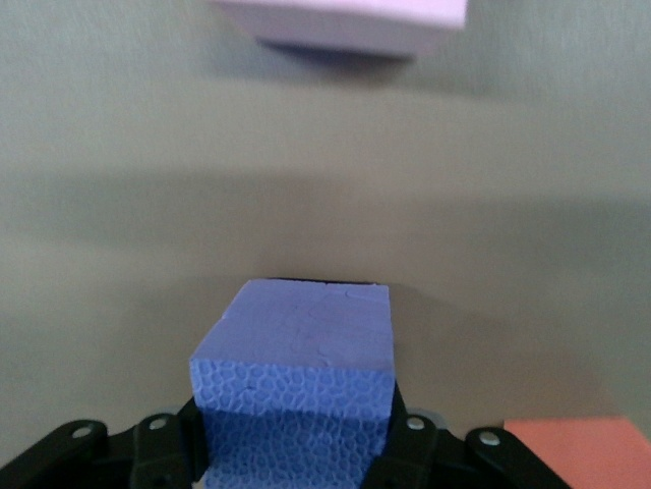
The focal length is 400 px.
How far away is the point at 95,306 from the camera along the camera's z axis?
181 millimetres

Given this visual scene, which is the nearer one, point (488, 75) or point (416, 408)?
point (488, 75)

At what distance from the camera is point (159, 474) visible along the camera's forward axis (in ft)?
0.277

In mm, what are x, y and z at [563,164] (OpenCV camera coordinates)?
(92, -33, 153)

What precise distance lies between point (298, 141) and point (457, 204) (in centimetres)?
6.9

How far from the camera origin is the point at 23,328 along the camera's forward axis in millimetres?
186

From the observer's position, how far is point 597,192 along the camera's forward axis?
156mm

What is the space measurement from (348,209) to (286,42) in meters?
0.066

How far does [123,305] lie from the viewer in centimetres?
18.0

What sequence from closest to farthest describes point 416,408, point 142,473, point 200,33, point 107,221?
1. point 142,473
2. point 200,33
3. point 107,221
4. point 416,408

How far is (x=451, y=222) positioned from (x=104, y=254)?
15.0cm

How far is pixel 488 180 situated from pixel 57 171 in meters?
0.176

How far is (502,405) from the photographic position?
0.193m

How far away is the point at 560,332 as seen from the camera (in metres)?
0.178

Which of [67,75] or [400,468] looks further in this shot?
[67,75]

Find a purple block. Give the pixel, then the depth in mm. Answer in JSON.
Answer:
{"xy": [301, 382], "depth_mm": 111}

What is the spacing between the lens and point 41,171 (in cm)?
16.2

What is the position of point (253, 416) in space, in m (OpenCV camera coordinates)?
(-0.022, 0.049, 0.116)

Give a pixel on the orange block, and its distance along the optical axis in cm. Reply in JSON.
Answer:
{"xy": [580, 454], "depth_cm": 18.0}
